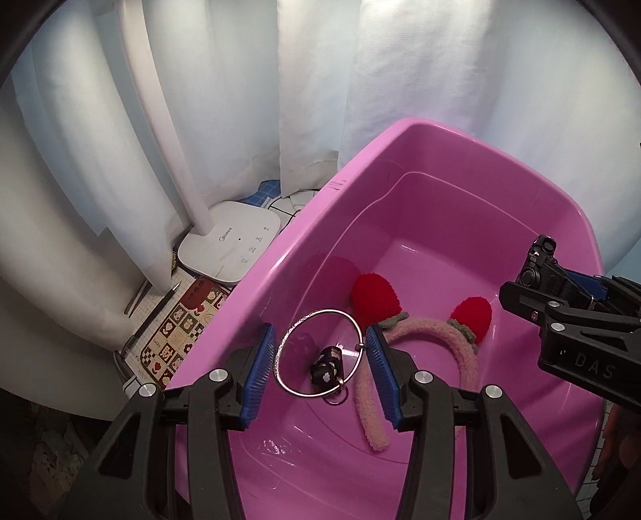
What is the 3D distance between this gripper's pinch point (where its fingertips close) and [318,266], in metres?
0.046

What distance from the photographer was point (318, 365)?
23.7 cm

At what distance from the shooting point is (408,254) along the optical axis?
0.339m

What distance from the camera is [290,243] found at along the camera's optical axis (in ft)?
0.411

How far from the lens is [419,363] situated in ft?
0.841

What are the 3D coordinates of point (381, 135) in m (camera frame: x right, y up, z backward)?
(0.053, 0.116, -0.189)

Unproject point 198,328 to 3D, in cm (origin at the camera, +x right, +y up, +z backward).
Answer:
(-15.7, -7.8, -28.2)

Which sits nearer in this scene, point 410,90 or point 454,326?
point 410,90

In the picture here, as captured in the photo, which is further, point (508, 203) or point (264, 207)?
point (264, 207)

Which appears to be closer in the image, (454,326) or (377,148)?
(377,148)

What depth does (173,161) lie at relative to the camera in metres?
0.238

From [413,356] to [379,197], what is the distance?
0.183 meters

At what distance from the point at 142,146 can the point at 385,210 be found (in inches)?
11.92

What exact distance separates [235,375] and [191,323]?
255mm

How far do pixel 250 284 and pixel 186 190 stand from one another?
246 millimetres

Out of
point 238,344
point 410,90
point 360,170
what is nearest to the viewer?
point 238,344

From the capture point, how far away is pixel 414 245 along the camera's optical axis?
33.9cm

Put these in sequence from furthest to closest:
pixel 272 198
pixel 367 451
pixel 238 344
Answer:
pixel 272 198, pixel 367 451, pixel 238 344

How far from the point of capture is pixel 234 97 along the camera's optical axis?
0.861 feet

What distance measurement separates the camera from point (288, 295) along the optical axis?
0.137 meters

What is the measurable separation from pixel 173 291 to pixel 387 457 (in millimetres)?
356

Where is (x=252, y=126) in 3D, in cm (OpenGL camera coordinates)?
(-10.5, 21.8, -32.2)

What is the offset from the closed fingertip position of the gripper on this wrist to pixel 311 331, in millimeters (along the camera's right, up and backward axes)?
(-8, -18, -72)

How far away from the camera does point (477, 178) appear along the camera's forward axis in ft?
0.728

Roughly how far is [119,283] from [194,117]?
0.867 feet

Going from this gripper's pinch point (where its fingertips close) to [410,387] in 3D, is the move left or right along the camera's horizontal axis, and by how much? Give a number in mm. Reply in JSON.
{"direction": "right", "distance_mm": 29}

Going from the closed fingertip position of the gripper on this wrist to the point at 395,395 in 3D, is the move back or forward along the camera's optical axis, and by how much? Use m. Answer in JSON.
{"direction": "back", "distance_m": 0.062}
